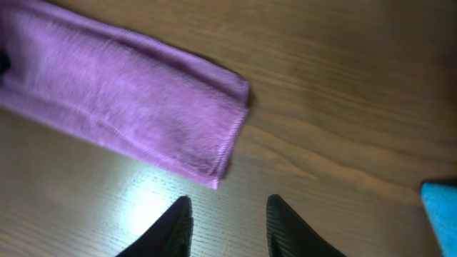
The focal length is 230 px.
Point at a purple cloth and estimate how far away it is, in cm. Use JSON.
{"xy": [101, 82], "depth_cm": 24.3}
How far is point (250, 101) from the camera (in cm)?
23.2
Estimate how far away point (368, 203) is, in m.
0.226
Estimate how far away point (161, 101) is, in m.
0.237
